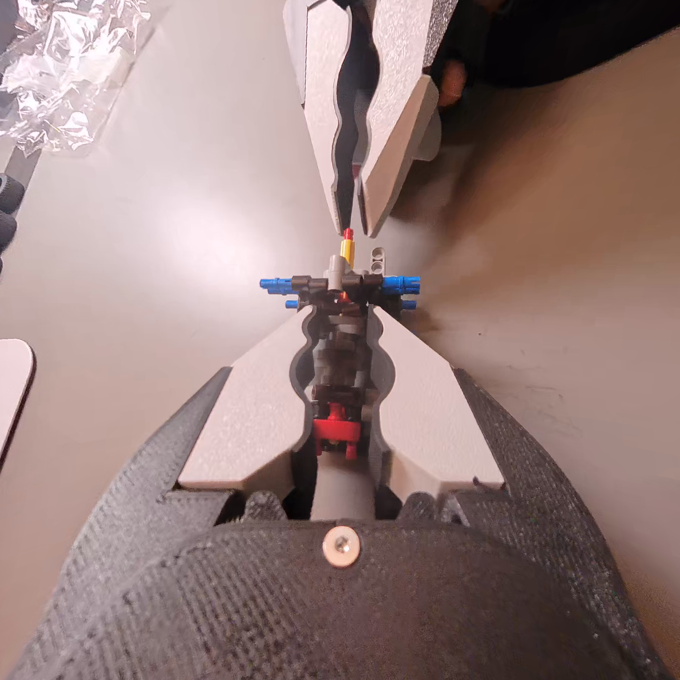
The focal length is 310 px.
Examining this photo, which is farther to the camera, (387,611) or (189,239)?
(189,239)

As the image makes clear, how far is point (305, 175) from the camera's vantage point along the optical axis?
22.6 centimetres

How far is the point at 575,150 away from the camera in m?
0.177

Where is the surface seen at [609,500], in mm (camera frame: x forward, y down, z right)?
(126, 67, 112)

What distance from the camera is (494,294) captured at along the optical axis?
0.539ft

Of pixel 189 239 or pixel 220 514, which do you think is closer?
pixel 220 514

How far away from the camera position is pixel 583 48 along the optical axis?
18.5 cm

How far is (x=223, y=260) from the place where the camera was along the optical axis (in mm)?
220

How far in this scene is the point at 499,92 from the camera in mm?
204

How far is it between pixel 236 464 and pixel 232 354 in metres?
0.136

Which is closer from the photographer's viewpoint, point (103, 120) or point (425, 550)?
point (425, 550)

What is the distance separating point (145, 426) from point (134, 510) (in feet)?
0.523

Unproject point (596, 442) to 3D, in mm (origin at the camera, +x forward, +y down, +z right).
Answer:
(133, 45, 113)

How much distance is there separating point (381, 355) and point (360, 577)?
2.51 inches

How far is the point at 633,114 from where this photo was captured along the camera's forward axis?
0.573 feet

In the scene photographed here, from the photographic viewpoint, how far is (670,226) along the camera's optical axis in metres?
0.152

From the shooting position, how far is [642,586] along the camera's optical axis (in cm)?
11.6

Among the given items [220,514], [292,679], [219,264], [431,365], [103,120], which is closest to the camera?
[292,679]

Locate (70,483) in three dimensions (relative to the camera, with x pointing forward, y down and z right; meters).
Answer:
(0.194, 0.090, -0.168)

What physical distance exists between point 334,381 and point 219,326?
10.5 centimetres

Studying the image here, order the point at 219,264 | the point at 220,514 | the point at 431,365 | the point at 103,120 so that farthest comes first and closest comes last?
1. the point at 103,120
2. the point at 219,264
3. the point at 431,365
4. the point at 220,514

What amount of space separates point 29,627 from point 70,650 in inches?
8.70

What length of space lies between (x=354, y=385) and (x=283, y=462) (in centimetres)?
8.5
